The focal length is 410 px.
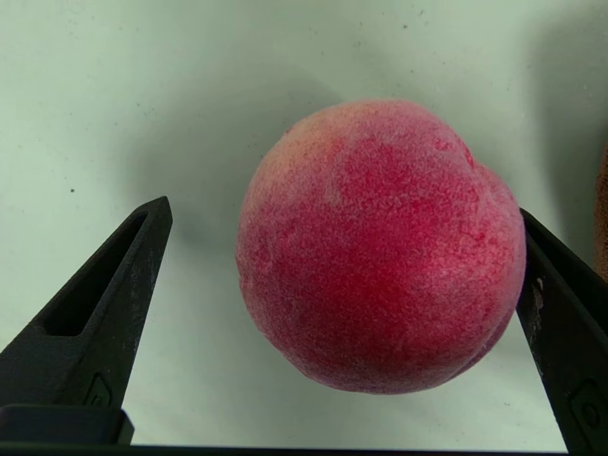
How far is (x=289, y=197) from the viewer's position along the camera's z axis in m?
0.083

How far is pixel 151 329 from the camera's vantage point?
0.151m

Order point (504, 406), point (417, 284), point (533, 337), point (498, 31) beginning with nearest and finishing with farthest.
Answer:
point (417, 284) → point (533, 337) → point (498, 31) → point (504, 406)

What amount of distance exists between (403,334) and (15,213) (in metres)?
0.144

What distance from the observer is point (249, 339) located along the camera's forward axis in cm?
15.0

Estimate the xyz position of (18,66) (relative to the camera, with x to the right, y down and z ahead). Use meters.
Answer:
(-0.098, -0.055, 0.136)

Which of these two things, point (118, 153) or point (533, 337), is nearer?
point (533, 337)

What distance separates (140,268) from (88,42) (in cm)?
8.8

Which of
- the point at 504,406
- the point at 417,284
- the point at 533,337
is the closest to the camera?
the point at 417,284

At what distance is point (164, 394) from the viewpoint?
0.511 ft

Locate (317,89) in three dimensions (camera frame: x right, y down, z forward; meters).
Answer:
(0.004, -0.045, 0.134)

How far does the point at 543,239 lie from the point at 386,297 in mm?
48

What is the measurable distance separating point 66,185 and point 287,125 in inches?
3.21

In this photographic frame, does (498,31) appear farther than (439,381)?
Yes

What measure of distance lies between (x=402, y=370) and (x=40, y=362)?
0.064 metres

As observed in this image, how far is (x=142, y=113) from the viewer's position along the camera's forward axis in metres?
0.138

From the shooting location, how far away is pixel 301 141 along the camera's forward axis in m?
0.084

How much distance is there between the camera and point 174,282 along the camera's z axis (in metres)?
0.148

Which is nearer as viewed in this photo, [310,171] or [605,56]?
[310,171]

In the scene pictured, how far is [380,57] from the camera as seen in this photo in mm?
132

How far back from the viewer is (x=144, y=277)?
9.9 cm

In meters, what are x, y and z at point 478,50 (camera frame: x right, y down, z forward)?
(0.055, -0.056, 0.131)
